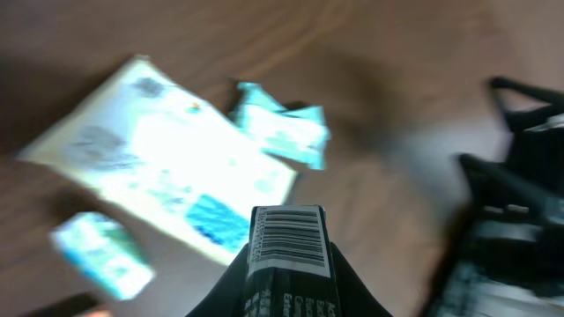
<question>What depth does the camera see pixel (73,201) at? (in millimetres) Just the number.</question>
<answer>253</answer>
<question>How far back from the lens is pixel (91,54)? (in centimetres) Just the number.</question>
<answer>28.1</answer>
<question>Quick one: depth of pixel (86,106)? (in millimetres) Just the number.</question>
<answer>244</answer>
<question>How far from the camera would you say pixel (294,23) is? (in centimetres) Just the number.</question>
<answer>39.9</answer>
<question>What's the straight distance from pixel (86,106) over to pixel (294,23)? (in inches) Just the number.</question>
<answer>11.1</answer>
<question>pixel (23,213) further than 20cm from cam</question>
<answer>yes</answer>
